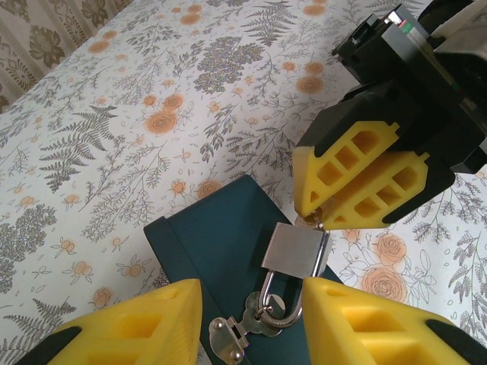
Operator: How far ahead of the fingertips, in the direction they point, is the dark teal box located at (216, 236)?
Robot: 7 cm.
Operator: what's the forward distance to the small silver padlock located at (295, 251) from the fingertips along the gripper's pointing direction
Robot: 5 cm.
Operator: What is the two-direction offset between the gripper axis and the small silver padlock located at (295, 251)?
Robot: 2 cm right and 2 cm down.
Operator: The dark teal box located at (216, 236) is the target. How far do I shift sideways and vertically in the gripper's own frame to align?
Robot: 2 cm left and 3 cm down.
